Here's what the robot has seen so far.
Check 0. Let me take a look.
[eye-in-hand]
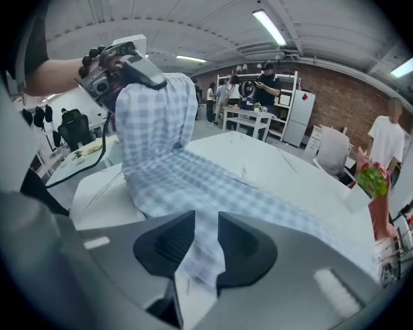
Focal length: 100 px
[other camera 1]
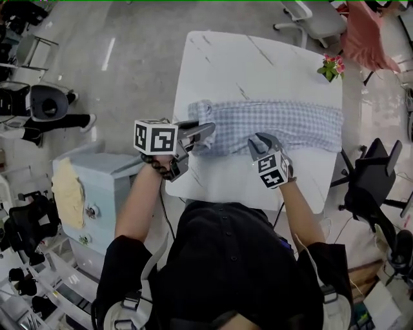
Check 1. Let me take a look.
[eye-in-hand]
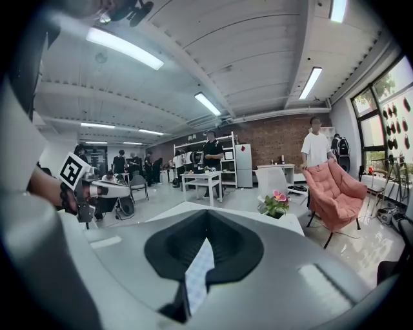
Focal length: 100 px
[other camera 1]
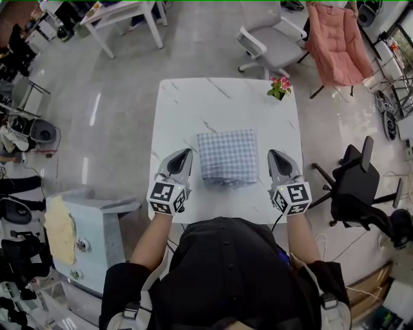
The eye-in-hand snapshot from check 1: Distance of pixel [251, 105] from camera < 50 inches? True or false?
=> False
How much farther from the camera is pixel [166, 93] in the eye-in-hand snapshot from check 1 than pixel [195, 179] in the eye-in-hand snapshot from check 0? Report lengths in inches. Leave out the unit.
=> 76.9
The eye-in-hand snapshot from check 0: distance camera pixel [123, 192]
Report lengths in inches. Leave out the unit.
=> 7.4
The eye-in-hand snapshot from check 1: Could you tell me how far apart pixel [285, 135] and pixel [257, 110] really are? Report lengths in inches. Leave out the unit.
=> 56.8
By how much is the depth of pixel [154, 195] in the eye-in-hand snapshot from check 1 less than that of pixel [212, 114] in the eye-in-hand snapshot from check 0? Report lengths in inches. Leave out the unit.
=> 26.2
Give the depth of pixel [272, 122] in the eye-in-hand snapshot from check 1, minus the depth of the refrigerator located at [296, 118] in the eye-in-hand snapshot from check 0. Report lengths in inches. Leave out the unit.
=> 46.4
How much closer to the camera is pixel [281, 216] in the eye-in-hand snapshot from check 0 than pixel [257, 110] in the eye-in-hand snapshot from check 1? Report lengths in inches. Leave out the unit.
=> 125.2
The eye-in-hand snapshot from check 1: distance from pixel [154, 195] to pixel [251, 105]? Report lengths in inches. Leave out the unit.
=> 182.7
